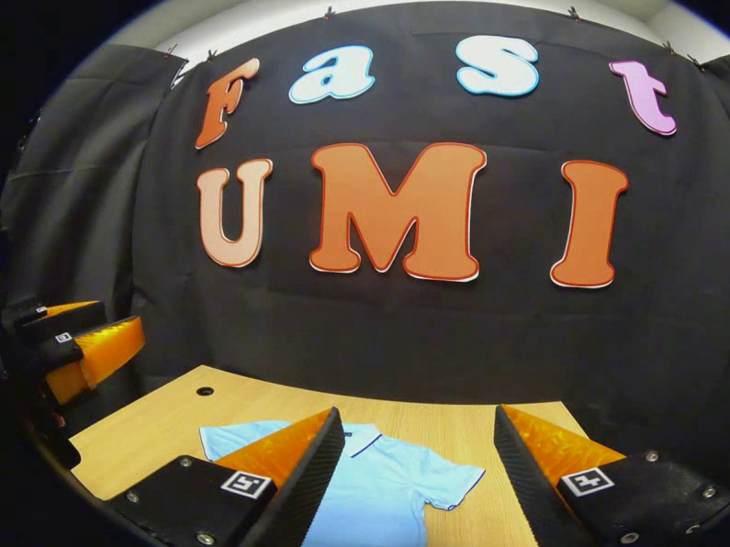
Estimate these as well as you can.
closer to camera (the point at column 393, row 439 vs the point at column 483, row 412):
the point at column 393, row 439
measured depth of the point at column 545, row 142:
45.2 cm
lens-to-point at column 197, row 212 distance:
70.6 cm
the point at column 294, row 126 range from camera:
59.3 cm
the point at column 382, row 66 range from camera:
51.1 cm
